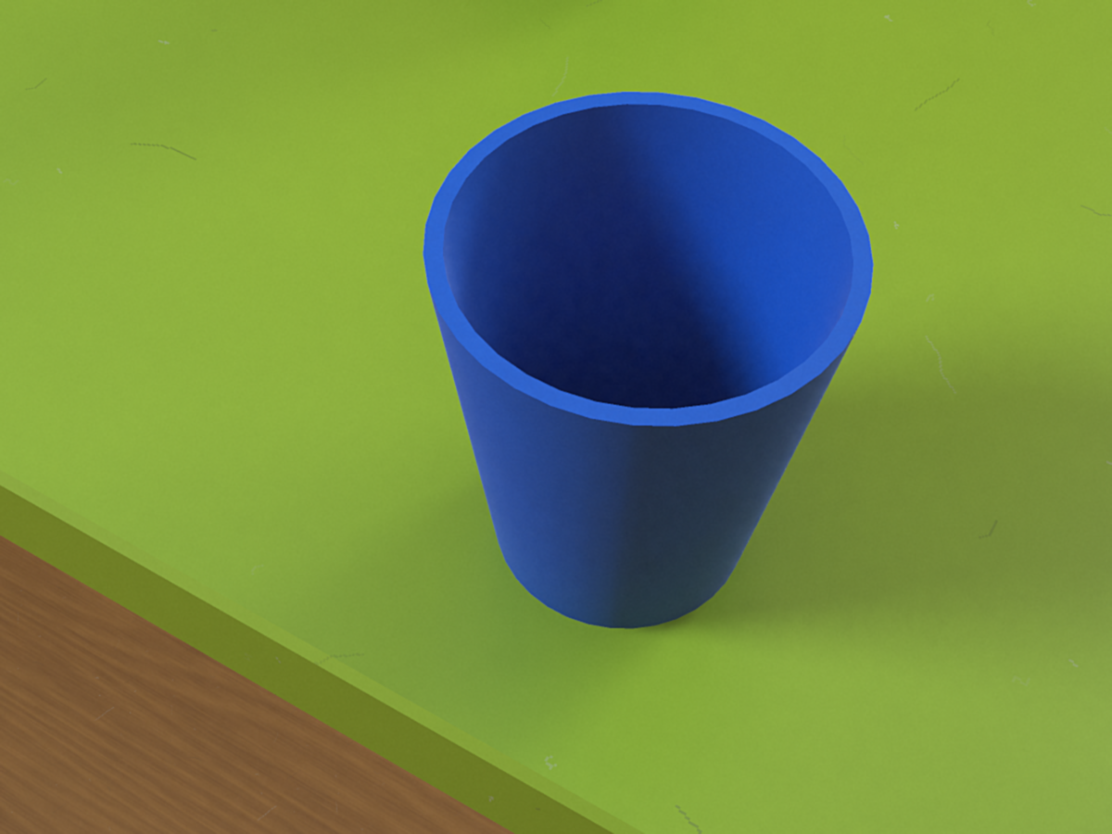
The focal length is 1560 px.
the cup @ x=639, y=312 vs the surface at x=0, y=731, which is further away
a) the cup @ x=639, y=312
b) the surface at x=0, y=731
b) the surface at x=0, y=731
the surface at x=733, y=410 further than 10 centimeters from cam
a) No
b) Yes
b) Yes
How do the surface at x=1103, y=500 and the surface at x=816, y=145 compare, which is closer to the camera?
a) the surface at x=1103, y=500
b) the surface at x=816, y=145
a) the surface at x=1103, y=500
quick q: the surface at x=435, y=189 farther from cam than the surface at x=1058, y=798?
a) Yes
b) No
a) Yes
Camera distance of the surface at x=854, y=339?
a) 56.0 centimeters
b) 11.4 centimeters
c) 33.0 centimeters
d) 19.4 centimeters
c) 33.0 centimeters
